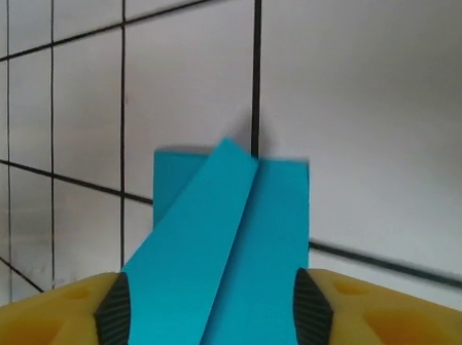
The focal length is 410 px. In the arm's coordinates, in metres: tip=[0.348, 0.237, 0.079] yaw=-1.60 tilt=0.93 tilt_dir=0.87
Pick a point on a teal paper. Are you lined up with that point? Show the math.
Teal paper: at (175, 270)
Where the gripper would land if it went straight down: (352, 247)
Error right in the picture ≈ -0.076 m
Error up in the picture ≈ -0.017 m
Picture right, in the arm's axes = (cos(yaw), sin(yaw)) = (cos(-1.60), sin(-1.60)) = (-0.029, -1.000)
Picture up, in the arm's axes = (-sin(yaw), cos(yaw)) = (1.000, -0.029)
Move = error right × picture right + error up × picture up = -0.076 × (-0.029, -1.000) + (-0.017) × (1.000, -0.029) = (-0.015, 0.076) m
New position = tip + move = (0.348, 0.237) + (-0.015, 0.076) = (0.333, 0.313) m
Length of the move = √((-0.015)² + 0.076²) = 0.077 m
Lined up (within 0.02 m)? 0.077 ≥ 0.02, so no
